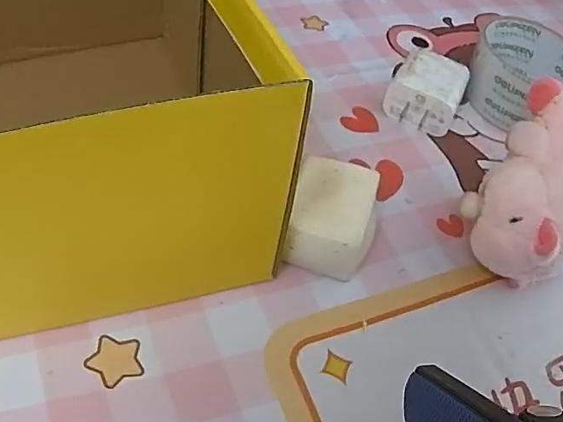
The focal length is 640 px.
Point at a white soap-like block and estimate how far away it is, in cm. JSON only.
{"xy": [332, 225], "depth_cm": 29.3}
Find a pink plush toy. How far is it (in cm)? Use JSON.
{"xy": [561, 186], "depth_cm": 27.4}
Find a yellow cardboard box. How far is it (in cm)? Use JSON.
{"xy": [51, 62], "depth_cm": 40.9}
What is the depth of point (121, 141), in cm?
21.2
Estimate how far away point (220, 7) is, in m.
0.276
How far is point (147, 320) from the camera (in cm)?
29.0
